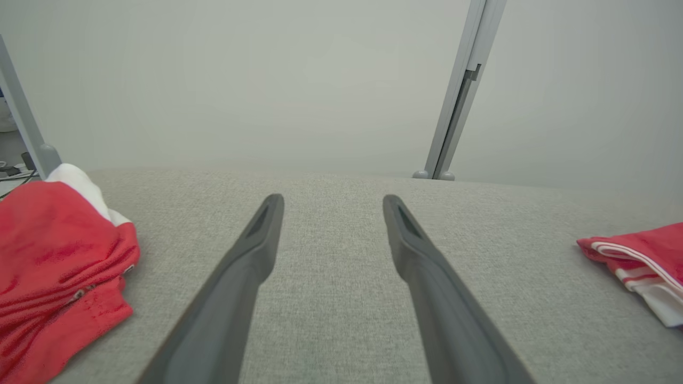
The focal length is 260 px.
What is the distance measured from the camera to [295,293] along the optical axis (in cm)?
18.5

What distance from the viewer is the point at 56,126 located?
611 mm

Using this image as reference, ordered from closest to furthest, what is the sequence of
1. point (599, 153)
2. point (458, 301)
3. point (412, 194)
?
point (458, 301) → point (412, 194) → point (599, 153)

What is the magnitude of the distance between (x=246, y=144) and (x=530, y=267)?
598mm

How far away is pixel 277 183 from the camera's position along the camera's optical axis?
1.085ft

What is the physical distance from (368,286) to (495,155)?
0.620 metres

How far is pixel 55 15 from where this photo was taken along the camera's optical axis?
48.9 cm

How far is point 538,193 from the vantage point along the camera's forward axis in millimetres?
359

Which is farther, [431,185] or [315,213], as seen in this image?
[431,185]

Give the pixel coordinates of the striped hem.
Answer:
(634, 256)

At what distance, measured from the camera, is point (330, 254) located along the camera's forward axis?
0.220m

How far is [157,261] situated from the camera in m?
0.202

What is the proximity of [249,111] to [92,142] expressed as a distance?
41.8 centimetres

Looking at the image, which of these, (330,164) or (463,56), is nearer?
(463,56)

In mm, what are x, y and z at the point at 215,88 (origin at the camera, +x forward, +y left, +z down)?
(572, 275, -213)

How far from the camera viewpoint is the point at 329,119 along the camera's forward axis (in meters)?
0.609

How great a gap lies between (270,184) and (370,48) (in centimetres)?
38.0

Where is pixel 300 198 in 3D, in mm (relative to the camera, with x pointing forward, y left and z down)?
(297, 46, 15)
